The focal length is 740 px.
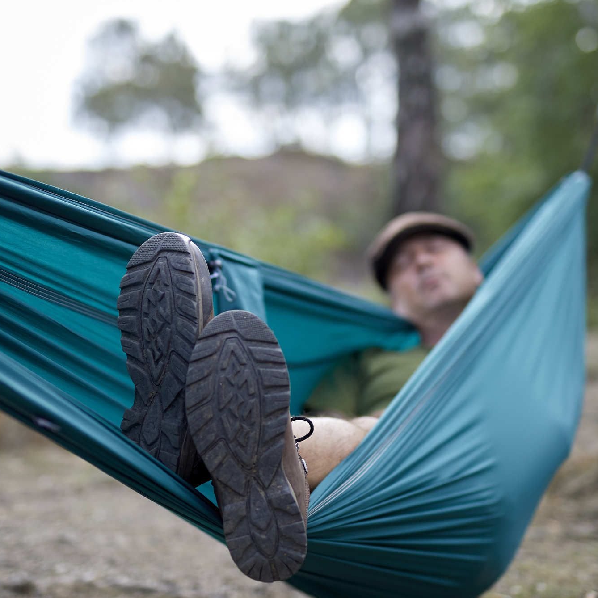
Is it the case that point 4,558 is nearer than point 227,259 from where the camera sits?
No

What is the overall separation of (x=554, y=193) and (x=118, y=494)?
211 cm

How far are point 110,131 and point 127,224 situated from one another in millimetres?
21228

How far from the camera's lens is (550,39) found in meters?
8.20

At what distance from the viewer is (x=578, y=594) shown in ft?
6.17

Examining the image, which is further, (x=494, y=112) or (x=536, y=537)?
(x=494, y=112)

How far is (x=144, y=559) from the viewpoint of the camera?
225 centimetres

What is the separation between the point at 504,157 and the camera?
396 inches

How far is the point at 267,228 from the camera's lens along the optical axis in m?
5.51

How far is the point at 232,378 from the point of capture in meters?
1.00

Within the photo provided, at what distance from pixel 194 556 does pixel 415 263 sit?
3.78 ft

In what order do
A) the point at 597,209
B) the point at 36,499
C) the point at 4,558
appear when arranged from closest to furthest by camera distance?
the point at 4,558 → the point at 36,499 → the point at 597,209

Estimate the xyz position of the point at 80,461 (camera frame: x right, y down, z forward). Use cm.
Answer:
(-109, 82, 362)

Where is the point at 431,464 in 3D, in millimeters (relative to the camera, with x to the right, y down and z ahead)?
(233, 292, 1300)

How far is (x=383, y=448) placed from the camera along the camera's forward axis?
128 centimetres

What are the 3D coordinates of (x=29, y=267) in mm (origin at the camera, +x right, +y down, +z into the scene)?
(-468, -54, 1260)

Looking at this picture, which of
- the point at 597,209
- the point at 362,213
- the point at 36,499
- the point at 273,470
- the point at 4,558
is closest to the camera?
the point at 273,470

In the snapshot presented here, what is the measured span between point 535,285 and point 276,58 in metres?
24.4

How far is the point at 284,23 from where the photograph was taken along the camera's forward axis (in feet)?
83.9

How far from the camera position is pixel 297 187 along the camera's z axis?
21.1 metres

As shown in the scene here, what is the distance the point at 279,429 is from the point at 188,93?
72.6 feet

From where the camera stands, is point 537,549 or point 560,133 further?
point 560,133

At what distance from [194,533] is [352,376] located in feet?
3.28
